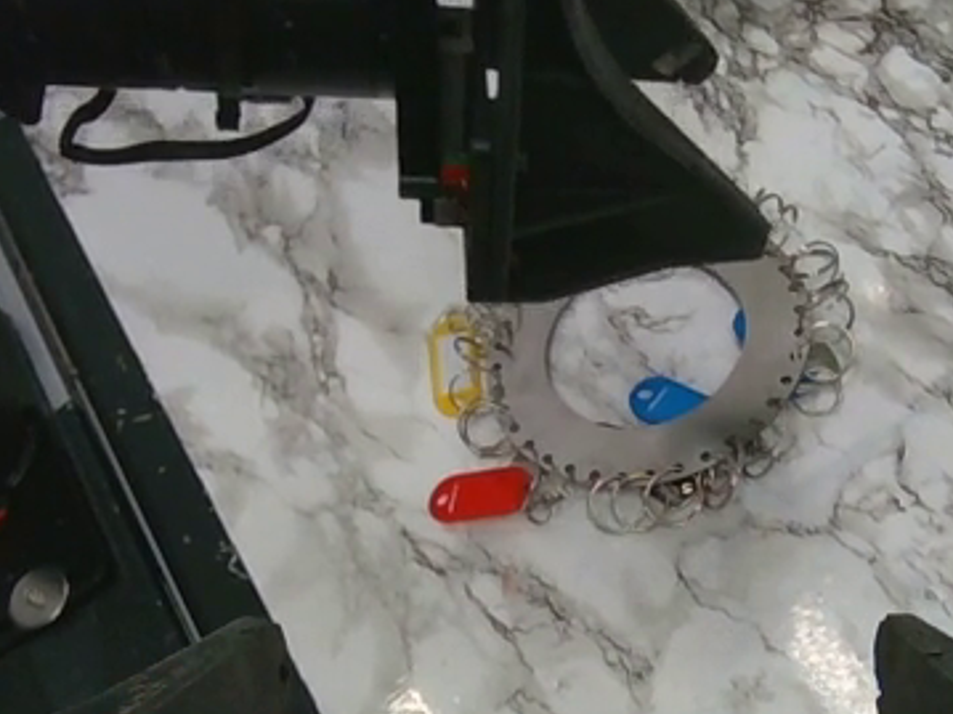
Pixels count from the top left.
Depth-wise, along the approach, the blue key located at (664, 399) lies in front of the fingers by 8.9 inches.
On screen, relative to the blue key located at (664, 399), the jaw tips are lower.
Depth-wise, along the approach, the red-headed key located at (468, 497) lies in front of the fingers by 7.8 inches.
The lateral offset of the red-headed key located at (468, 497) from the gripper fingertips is 2.1 inches to the left.
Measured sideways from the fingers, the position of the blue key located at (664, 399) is 1.1 inches to the right.
